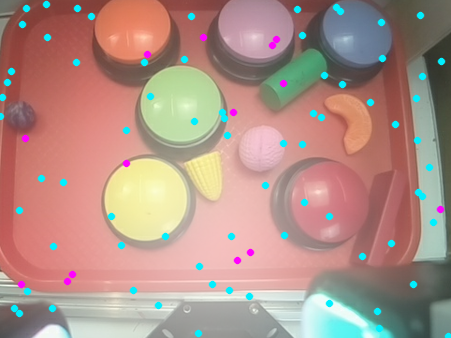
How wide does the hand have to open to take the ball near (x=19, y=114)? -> Maybe 27 mm.
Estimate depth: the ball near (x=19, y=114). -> It's about 276 mm away.
